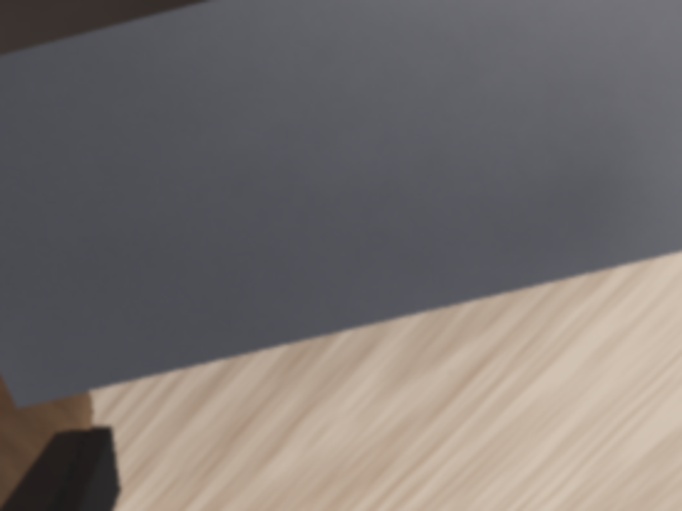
Input: From this vantage point, how far off is the block at pixel (447, 83)? Measure in m. Roughly is fine.
Output: It's 0.19 metres away.
Input: From this vantage point, how far off is the point at (58, 236)? Measure in m. Roughly is fine.
Output: It's 0.21 metres away.
Input: From this vantage point, how far off is the point at (224, 70)? Measure in m. Roughly is fine.
Output: It's 0.19 metres away.
Input: From this vantage point, how far off is the point at (221, 316)? Measure in m. Roughly is fine.
Output: It's 0.21 metres away.
Input: From this vantage point, how far off is the point at (283, 127)? Measure in m. Roughly is fine.
Output: It's 0.20 metres away.
Input: From this vantage point, how far off is the point at (641, 23)? Measure in m. Roughly is fine.
Output: It's 0.19 metres away.
